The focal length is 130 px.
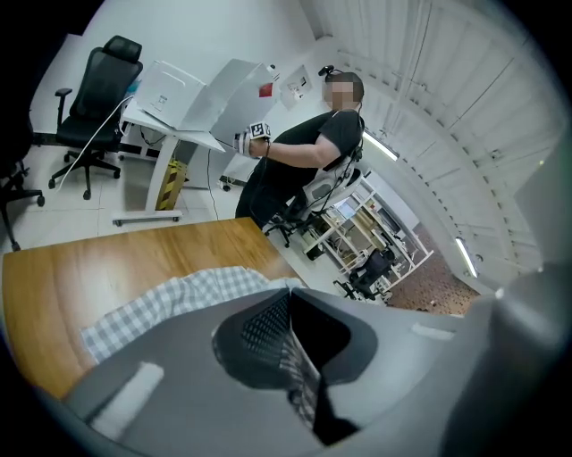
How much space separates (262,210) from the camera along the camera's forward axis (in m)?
0.782

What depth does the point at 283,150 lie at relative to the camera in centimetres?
53.9
